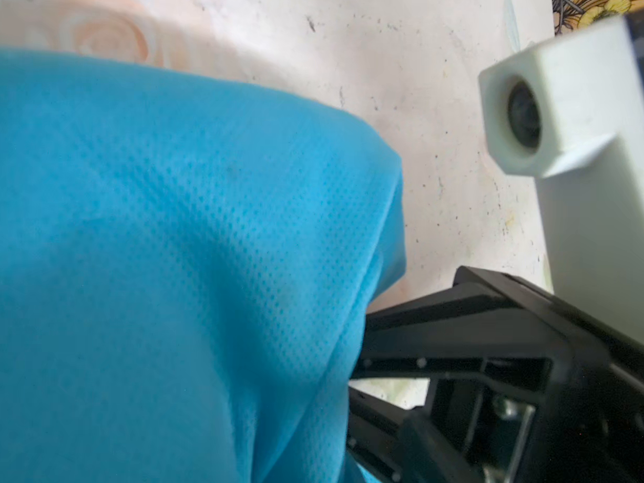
<question>camera to the surface at (362, 59) distance pls
(in inches) Answer in a sentence.</question>
<answer>The surface at (362, 59) appears at a camera distance of 6.8 inches.</answer>
<question>I'm trying to tell which is farther from the camera, the surface at (382, 40) or the surface at (41, 16). Answer in a sentence.</question>
<answer>Of the surface at (382, 40) and the surface at (41, 16), the one sitting further away is the surface at (382, 40).</answer>
<question>What's the z-distance of the surface at (568, 111) from the camera? (in inches) Answer in a sentence.</question>
<answer>The surface at (568, 111) is at a depth of 3.5 inches.</answer>
<question>From where this photo was taken, how far away is the surface at (344, 18)? (in inches) Answer in a sentence.</question>
<answer>Seen from the camera, the surface at (344, 18) lies at a depth of 6.4 inches.</answer>
<question>depth of the surface at (206, 54)
(in inches) Answer in a sentence.</question>
<answer>The depth at the surface at (206, 54) is 4.3 inches.</answer>
<question>What is the distance between the camera and the surface at (535, 116)? (in inches) Answer in a sentence.</question>
<answer>The depth at the surface at (535, 116) is 4.1 inches.</answer>
